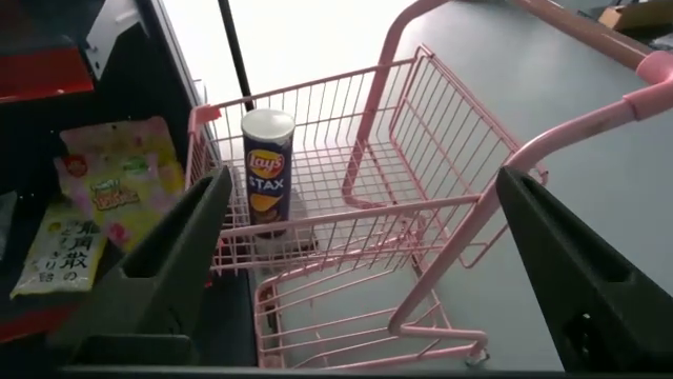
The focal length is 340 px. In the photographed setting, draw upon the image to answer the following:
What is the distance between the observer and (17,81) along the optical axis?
33.5 centimetres

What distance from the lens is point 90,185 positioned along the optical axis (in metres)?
0.579

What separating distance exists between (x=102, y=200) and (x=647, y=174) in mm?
2090

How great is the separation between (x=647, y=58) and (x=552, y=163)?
4.541ft

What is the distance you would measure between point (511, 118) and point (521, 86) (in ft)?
1.164

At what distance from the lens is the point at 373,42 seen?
8.130 feet

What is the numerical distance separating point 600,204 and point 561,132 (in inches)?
55.69

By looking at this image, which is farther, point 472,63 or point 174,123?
point 472,63

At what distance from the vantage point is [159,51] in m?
0.645

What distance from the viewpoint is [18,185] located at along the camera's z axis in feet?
2.460

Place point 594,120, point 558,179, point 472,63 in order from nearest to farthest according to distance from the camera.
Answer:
point 594,120 < point 558,179 < point 472,63

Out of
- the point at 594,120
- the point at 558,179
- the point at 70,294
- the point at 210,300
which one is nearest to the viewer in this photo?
the point at 594,120

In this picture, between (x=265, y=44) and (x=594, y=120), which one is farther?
(x=265, y=44)

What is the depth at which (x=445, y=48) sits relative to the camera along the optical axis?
2426 mm

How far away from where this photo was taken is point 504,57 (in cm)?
234.3

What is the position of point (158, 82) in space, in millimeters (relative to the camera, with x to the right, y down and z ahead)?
(-354, -215, 690)

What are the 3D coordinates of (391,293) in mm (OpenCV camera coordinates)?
(189, 339, 1118)

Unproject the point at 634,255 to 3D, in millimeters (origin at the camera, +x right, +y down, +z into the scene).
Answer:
(1137, 249, 1283)

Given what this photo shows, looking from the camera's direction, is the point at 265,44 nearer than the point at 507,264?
No

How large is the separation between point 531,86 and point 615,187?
871 mm

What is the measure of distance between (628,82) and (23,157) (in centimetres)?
295.4

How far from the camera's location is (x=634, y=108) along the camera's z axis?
1.222 feet

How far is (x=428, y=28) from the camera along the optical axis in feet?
8.616
